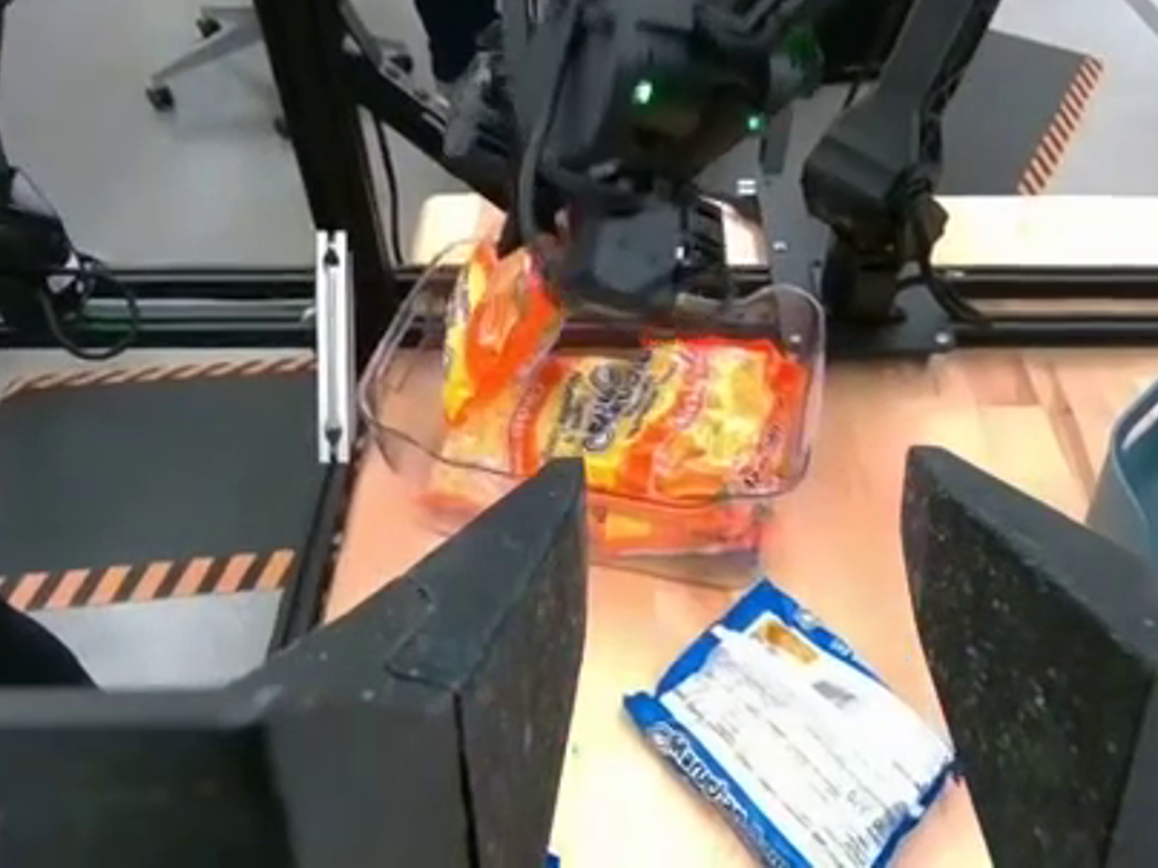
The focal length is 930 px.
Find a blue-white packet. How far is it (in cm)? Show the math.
Location: (783, 694)
Edges: (723, 811), (872, 672)
Size in the image = √((872 - 723)² + (811 - 672)²) = 204 px
Real size ≈ 10.5 cm
Distance from the camera = focal length · real size / size in the image = 930 · 10.5 / 204 = 47.9 cm
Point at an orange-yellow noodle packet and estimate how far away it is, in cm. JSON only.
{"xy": [487, 346], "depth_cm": 57.1}
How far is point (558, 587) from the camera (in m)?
0.085
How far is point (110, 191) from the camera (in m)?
2.087
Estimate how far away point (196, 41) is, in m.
2.575
